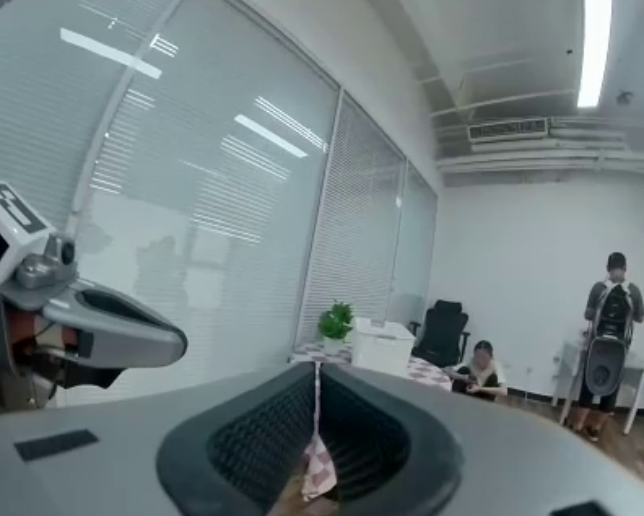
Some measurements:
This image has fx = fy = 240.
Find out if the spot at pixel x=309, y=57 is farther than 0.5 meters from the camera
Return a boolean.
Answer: true
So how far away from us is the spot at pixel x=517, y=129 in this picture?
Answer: Looks like 202.7 centimeters.
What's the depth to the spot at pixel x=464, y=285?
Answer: That's 294.3 centimeters.
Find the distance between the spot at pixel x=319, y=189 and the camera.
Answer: I'd estimate 143.0 centimeters.
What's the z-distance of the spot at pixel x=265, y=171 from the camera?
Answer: Looks like 114.6 centimeters.
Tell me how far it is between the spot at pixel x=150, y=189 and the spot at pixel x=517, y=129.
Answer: Approximately 321.6 centimeters.
